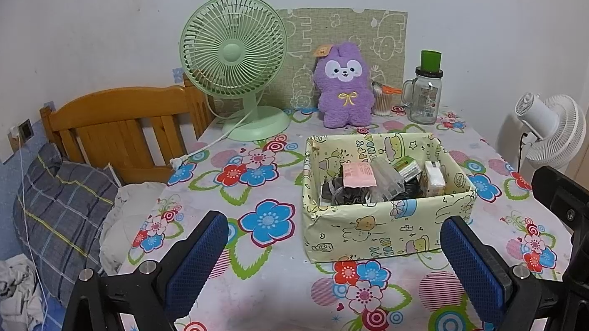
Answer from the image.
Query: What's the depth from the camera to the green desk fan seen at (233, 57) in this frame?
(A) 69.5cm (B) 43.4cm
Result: B
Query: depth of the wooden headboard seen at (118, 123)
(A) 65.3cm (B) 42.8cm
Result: A
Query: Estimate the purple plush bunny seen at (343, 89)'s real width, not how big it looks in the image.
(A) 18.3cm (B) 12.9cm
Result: B
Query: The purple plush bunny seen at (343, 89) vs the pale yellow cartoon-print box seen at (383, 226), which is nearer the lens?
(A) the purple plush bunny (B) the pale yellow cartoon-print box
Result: B
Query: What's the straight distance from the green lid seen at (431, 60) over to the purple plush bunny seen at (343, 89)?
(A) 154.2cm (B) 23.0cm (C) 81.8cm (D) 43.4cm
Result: B
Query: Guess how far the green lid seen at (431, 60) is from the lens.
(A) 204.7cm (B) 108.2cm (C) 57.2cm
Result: C
